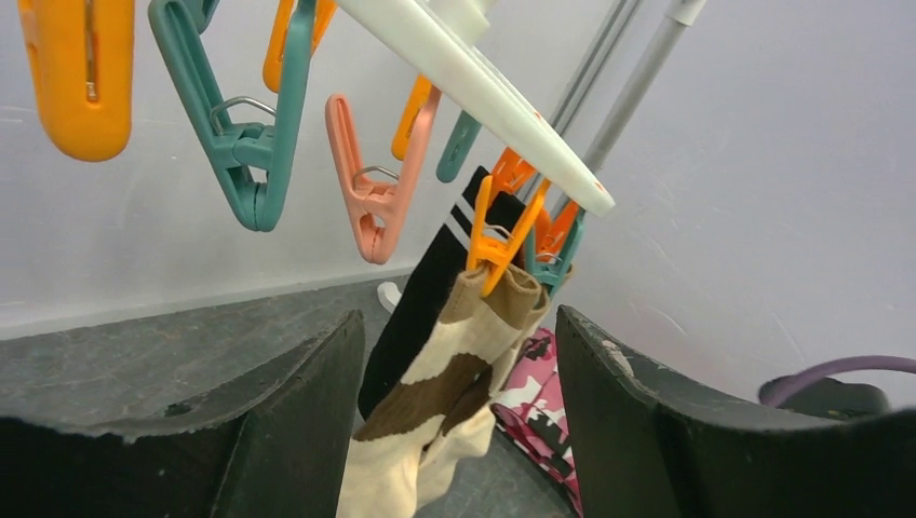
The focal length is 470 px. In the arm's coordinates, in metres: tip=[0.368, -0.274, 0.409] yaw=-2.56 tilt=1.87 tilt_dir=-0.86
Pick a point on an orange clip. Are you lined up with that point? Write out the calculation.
Orange clip: pixel (78, 32)
Spot straight below the gripper: below the image
Gap right in the image ≈ -0.103 m
Gap up in the image ≈ -0.013 m (as if seen from straight overhead; perspective puts the point's pixel above the landing spot)
Image right, in the arm's axes = (cos(yaw), sin(yaw)) = (cos(-2.56), sin(-2.56)) = (-0.836, -0.549)
Image up, in the arm's axes = (-sin(yaw), cos(yaw)) = (0.549, -0.836)
Move = gap right × image right + gap up × image up = -0.103 × (-0.836, -0.549) + (-0.013) × (0.549, -0.836) = (0.079, 0.067) m
Goal = tip + move = (0.368, -0.274) + (0.079, 0.067) = (0.447, -0.207) m
Distance to move = √(0.079² + 0.067²) = 0.104 m
Lined up (within 0.02 m)? 0.104 ≥ 0.02, so no
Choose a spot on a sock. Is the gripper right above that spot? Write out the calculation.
Sock: pixel (482, 326)
Spot straight below the gripper: below the image
Gap right in the image ≈ 0.036 m
Gap up in the image ≈ 0.075 m
Image right, in the arm's axes = (cos(yaw), sin(yaw)) = (cos(-2.56), sin(-2.56)) = (-0.836, -0.549)
Image up, in the arm's axes = (-sin(yaw), cos(yaw)) = (0.549, -0.836)
Move = gap right × image right + gap up × image up = 0.036 × (-0.836, -0.549) + 0.075 × (0.549, -0.836) = (0.011, -0.082) m
Goal = tip + move = (0.368, -0.274) + (0.011, -0.082) = (0.379, -0.356) m
Distance to move = √(0.011² + (-0.082)²) = 0.083 m
Lined up (within 0.02 m)? 0.083 ≥ 0.02, so no
